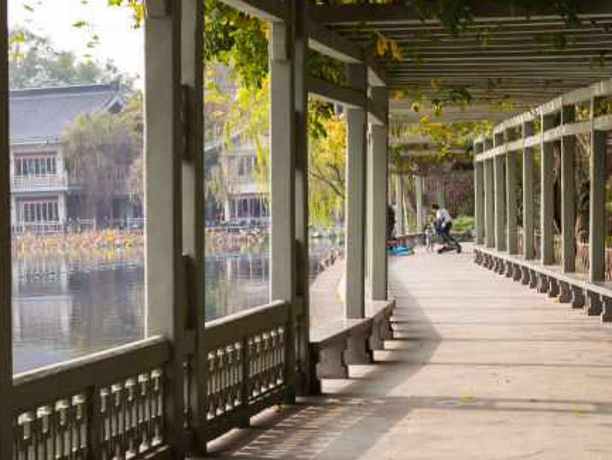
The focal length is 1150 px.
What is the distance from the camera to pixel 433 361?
12.4m

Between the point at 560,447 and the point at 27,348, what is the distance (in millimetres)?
6860

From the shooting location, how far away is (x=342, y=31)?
509 inches

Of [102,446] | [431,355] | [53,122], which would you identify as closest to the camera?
[102,446]

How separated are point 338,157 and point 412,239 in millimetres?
14777

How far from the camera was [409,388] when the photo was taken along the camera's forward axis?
10.5m

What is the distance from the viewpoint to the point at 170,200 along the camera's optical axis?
7123 mm

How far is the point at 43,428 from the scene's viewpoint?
18.3 ft

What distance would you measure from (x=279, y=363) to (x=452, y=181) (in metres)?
49.4

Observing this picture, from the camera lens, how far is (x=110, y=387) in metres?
6.37

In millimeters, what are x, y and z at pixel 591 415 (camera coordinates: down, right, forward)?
(1430, 2193, 8660)

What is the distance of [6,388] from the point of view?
16.7 ft

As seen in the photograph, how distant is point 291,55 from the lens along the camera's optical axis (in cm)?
991

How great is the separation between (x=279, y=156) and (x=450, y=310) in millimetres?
9331

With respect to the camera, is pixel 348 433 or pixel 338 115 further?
pixel 338 115

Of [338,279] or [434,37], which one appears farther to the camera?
[338,279]

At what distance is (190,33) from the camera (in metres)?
7.43

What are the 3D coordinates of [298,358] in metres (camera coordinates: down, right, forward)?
(1.11, -0.05, 9.98)

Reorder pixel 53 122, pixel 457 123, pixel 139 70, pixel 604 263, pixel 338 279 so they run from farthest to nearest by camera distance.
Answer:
pixel 457 123 → pixel 338 279 → pixel 53 122 → pixel 604 263 → pixel 139 70

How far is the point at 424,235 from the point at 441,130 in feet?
53.9

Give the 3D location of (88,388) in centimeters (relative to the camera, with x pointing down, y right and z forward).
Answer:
(80, -109, 603)

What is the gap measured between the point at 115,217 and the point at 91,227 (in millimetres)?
3437

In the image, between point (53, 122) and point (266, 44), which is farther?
point (53, 122)
